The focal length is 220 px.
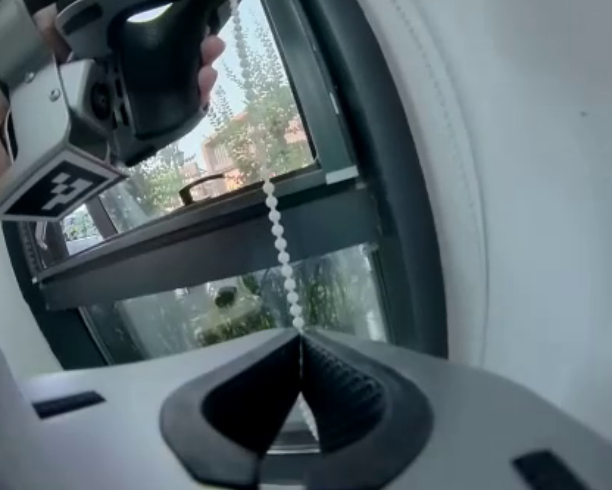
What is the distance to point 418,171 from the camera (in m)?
0.167

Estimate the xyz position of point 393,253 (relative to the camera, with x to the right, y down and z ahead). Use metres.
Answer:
(0.090, 0.010, 0.220)

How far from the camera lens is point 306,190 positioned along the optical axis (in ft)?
0.733

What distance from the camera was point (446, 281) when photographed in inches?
7.34

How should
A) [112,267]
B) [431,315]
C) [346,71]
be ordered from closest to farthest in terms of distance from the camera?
[346,71]
[431,315]
[112,267]

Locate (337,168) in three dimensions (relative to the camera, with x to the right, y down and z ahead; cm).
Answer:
(3.1, -7.4, 20.7)

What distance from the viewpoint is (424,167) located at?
0.162 meters

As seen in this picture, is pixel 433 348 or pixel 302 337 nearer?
pixel 302 337

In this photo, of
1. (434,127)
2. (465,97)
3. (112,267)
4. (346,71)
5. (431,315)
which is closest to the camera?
(465,97)

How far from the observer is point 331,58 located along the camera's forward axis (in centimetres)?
17.4

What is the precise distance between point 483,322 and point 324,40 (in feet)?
0.957

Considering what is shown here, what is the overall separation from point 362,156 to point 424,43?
11.6cm

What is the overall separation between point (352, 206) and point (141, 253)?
0.941ft

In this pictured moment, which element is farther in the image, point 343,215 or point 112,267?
point 112,267

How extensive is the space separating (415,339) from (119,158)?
0.957 ft

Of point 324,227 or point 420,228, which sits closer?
point 420,228

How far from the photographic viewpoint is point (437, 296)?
194 mm

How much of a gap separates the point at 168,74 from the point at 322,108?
144mm

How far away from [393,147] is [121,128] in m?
0.194

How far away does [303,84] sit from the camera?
0.615ft

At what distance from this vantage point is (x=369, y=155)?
0.600 feet

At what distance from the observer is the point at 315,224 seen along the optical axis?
0.790 feet

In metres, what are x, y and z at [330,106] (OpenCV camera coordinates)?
(0.024, -0.135, 0.191)
